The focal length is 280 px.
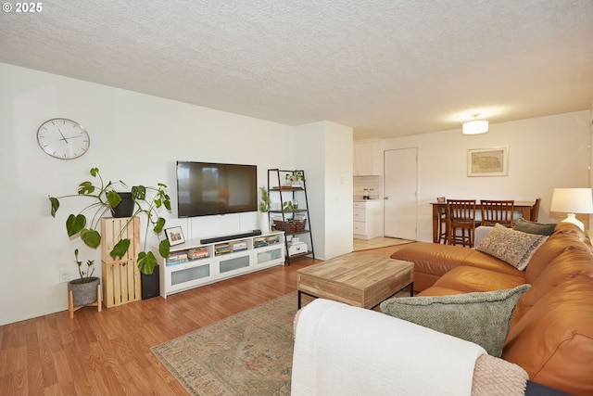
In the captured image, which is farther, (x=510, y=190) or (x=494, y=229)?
(x=510, y=190)

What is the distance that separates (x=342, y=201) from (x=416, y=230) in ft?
6.97

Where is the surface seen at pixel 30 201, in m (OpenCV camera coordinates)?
(-2.43, 0.03, 2.51)

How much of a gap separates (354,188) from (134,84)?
5178 millimetres

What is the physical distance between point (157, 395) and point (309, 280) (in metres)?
1.25

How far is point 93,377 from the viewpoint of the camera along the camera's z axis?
1.74 metres

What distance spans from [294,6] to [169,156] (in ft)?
7.94

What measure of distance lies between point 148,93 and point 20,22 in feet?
4.45

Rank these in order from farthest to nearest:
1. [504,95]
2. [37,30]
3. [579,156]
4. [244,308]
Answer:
[579,156], [504,95], [244,308], [37,30]

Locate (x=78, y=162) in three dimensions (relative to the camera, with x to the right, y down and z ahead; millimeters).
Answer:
(-2181, -352, 2752)

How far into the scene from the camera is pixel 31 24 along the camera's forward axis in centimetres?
181

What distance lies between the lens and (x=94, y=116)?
2.84 meters

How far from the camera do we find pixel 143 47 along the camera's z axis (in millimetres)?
2107

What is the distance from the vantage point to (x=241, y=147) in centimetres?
414

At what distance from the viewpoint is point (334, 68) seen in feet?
8.17

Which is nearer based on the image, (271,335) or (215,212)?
(271,335)

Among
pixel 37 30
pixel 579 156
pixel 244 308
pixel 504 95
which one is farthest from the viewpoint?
pixel 579 156

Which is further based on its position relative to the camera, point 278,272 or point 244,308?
point 278,272

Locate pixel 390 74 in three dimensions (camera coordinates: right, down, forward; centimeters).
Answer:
(90, -119, 265)

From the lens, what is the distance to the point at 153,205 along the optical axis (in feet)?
10.7

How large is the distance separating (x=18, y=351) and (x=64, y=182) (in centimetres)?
146

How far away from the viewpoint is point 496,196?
4.89 meters

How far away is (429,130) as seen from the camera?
536 centimetres
